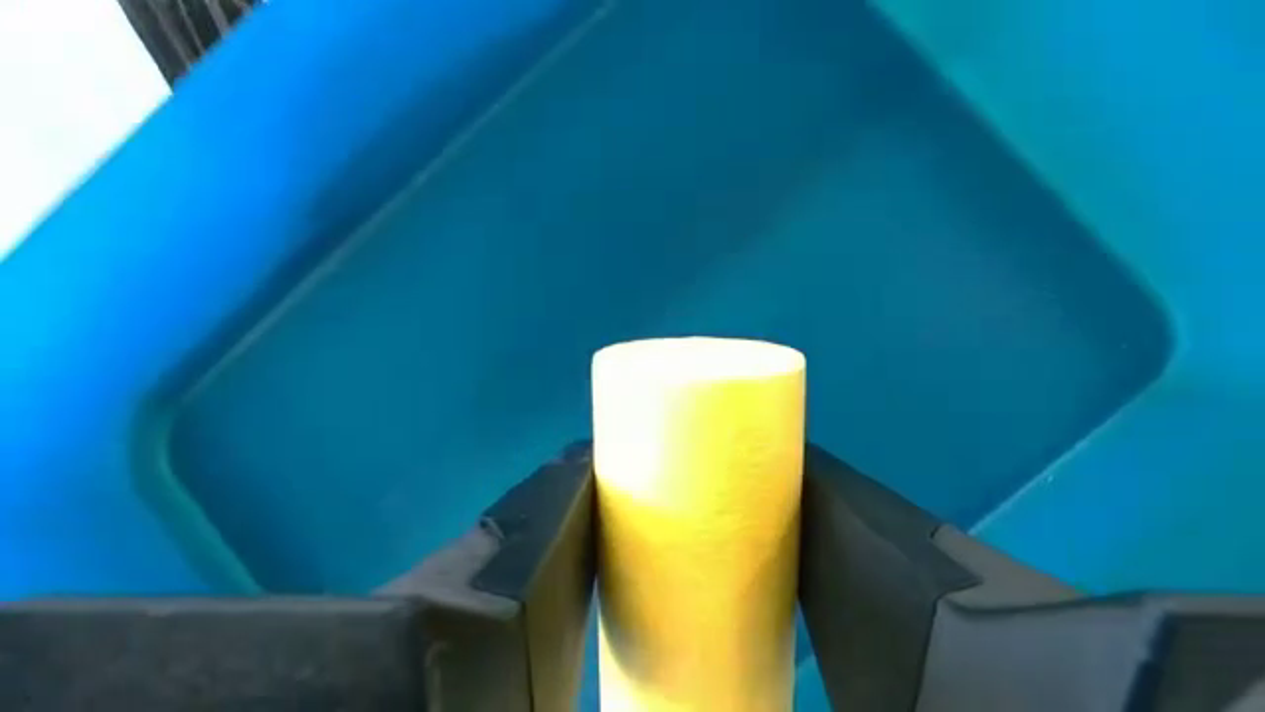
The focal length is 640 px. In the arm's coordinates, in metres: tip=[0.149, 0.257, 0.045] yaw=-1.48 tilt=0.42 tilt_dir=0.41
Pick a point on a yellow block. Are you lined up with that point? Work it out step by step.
Yellow block: at (696, 428)
Where the gripper would land: (696, 473)
Gap right in the image ≈ 0.002 m
Gap up in the image ≈ 0.010 m
Image right, in the arm's axes = (cos(yaw), sin(yaw)) = (cos(-1.48), sin(-1.48)) = (0.091, -0.996)
Image up, in the arm's axes = (-sin(yaw), cos(yaw)) = (0.996, 0.091)
Move = gap right × image right + gap up × image up = 0.002 × (0.091, -0.996) + 0.010 × (0.996, 0.091) = (0.010, -0.001) m
Target = tip + move = (0.149, 0.257) + (0.010, -0.001) = (0.159, 0.256) m
Length of the move = √(0.010² + (-0.001)²) = 0.010 m
Lined up (within 0.02 m)? 0.010 < 0.02, so yes
